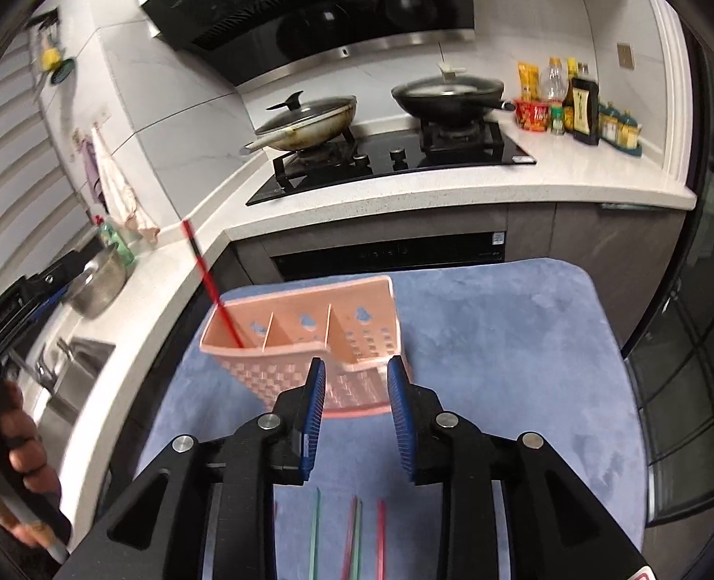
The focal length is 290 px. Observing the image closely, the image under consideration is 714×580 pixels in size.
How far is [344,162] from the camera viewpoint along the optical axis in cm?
75.8

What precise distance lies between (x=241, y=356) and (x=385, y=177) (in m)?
0.53

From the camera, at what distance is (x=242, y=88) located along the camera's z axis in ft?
2.76

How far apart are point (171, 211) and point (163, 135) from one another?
0.23 metres

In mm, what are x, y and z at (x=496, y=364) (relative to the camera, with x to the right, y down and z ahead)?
(166, 88, 304)

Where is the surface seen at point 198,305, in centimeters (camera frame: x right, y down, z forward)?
(-35.8, 3.5, 58.1)

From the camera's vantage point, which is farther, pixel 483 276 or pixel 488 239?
pixel 488 239

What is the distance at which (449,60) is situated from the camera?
2.393 feet

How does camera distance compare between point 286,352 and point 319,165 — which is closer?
point 286,352

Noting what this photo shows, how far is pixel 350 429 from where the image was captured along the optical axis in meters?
0.30

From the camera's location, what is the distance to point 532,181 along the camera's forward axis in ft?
1.56

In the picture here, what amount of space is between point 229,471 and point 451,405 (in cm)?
28.2

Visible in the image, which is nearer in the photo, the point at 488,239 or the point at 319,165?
the point at 488,239

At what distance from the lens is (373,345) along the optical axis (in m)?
0.30

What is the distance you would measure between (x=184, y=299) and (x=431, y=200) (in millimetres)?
555

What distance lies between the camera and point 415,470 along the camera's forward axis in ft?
0.21

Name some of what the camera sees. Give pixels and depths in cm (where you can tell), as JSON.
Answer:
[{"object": "pink caddy", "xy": [307, 337]}, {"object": "blue mat", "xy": [492, 337], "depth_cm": 33.0}]

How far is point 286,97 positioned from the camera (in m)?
0.92
